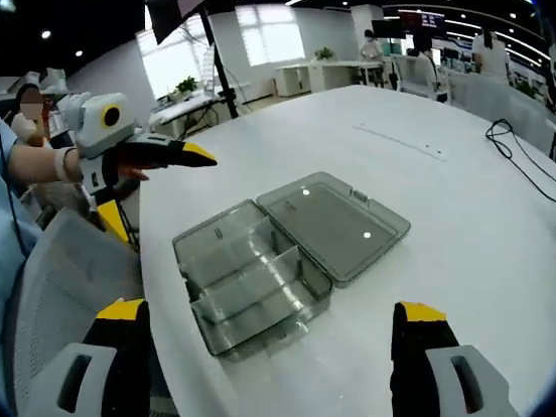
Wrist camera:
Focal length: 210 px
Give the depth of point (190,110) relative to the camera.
approximately 29.9in
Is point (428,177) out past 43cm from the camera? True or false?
false
